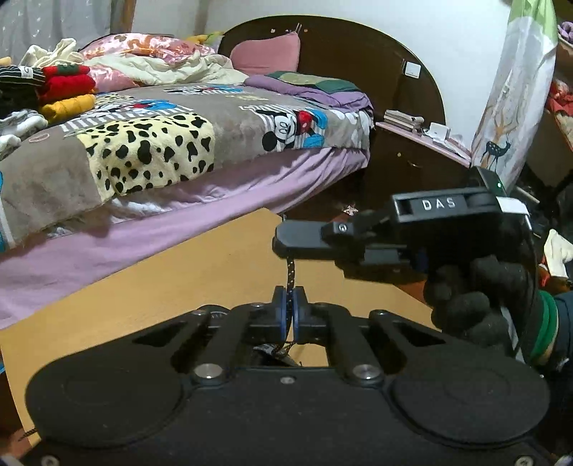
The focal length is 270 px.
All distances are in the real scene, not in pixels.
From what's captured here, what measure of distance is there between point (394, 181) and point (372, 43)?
2.713ft

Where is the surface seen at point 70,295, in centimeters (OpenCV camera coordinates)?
(-37.6, 11.2, 33.7)

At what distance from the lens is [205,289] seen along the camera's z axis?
40.1 cm

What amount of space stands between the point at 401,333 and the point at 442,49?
5.344ft

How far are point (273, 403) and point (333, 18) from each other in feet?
6.117

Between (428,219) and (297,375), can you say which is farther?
(428,219)

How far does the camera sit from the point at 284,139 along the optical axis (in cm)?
76.0

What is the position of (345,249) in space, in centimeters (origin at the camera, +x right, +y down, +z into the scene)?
(3.6, 1.2, 16.2)

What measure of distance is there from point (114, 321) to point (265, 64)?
1.660 m

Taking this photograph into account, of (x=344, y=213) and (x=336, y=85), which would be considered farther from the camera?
(x=344, y=213)

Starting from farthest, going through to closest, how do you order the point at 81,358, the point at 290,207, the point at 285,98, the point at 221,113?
1. the point at 285,98
2. the point at 290,207
3. the point at 221,113
4. the point at 81,358

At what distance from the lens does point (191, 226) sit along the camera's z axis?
21.81 inches

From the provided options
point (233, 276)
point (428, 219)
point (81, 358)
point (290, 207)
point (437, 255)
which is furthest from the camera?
point (290, 207)

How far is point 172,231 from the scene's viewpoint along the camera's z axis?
1.700 feet

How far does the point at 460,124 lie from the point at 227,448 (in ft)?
5.234

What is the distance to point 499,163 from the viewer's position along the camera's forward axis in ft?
2.624

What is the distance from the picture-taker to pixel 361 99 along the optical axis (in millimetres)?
1160

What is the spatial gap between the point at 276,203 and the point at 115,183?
470 millimetres

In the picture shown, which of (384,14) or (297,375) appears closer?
(297,375)

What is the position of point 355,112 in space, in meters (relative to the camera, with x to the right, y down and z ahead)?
(0.308, -0.541, 1.110)

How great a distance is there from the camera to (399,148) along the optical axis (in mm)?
1125

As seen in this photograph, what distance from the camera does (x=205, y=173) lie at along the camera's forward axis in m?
0.585

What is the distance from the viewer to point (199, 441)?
3.6cm
